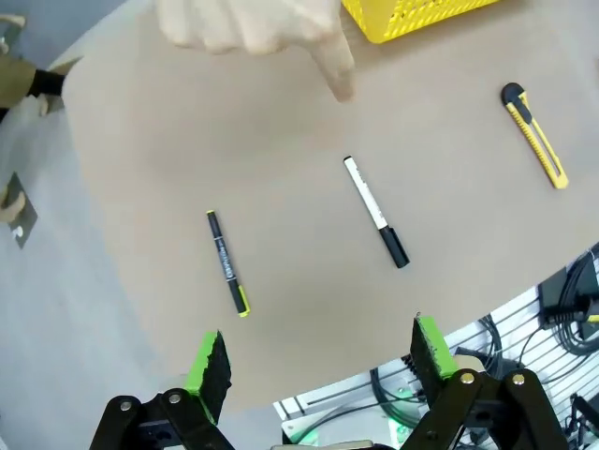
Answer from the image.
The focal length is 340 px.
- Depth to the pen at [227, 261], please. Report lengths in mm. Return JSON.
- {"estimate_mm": 398}
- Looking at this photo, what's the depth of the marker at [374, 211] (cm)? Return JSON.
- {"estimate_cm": 37.2}
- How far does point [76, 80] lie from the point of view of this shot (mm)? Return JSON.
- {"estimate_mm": 430}
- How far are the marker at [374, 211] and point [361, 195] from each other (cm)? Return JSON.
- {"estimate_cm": 2.3}
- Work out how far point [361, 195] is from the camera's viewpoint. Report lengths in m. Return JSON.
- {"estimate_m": 0.377}
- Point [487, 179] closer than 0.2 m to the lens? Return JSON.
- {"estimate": false}
